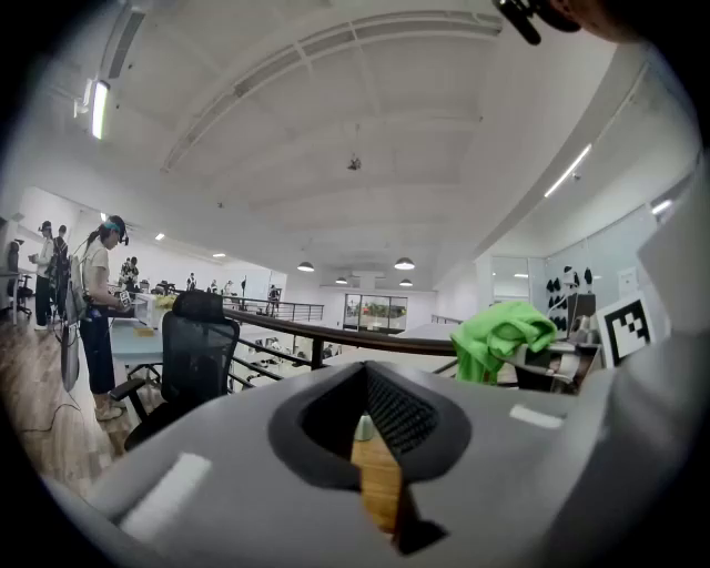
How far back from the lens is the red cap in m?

I can't find the red cap in this picture.

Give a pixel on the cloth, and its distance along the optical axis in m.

(500,340), 0.16 m

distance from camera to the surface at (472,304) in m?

3.18 m

